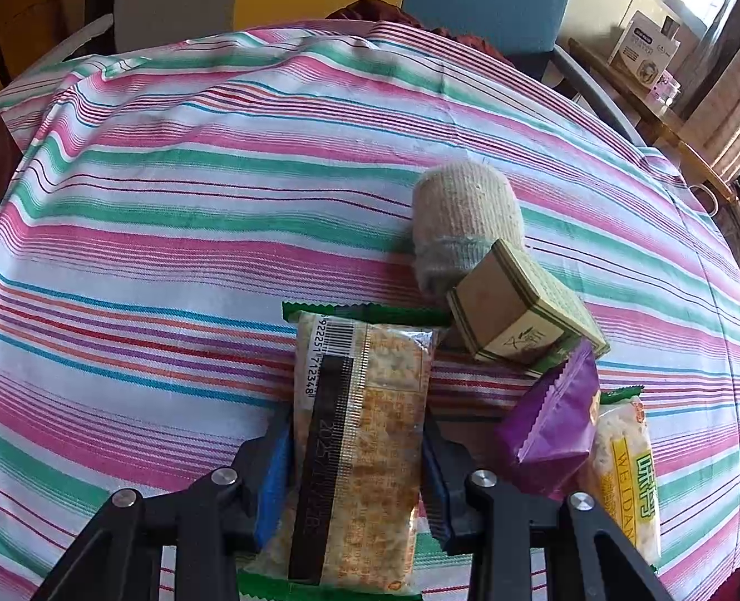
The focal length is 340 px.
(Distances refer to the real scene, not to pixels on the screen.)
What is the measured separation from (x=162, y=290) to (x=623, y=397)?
0.223 m

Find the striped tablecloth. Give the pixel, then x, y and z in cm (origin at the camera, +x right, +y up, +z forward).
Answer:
(166, 222), at (-9.8, 3.9, 14.3)

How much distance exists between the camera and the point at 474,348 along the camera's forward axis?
10.8 centimetres

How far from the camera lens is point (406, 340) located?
108 mm

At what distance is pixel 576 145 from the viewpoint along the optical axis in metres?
0.266

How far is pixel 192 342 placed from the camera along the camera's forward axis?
0.120 m

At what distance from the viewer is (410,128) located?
21.3cm

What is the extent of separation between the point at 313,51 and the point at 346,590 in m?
0.317

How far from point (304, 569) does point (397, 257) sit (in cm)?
13.2

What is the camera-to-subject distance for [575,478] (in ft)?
0.388

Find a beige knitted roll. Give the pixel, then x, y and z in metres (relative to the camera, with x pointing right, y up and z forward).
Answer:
[461,222], at (0.036, 0.031, 0.128)

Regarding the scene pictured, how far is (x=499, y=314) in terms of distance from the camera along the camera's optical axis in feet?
0.341

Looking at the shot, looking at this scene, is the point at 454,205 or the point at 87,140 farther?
the point at 87,140

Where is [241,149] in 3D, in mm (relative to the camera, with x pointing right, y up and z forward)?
(-73, 88, 174)

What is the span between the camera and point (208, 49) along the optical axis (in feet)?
0.707

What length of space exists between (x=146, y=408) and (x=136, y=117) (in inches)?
7.92

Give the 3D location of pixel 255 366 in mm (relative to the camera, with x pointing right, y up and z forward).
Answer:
(-43, -24, 121)

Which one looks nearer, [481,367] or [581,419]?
[581,419]

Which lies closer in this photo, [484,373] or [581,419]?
[581,419]
